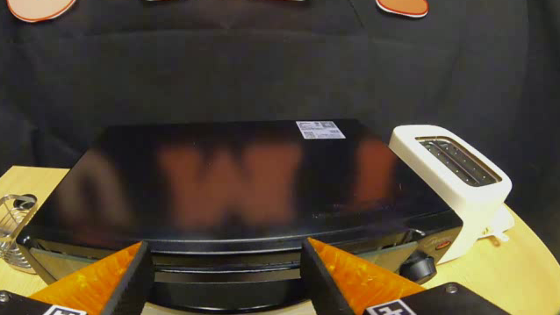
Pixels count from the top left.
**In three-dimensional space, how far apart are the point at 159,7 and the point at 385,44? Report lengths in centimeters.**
49.6 cm

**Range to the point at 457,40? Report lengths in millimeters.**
606 mm

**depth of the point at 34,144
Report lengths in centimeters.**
57.7 cm

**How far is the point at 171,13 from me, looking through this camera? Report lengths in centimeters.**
46.2 cm

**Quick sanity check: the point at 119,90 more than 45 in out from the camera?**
no

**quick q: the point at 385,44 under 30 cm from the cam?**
no

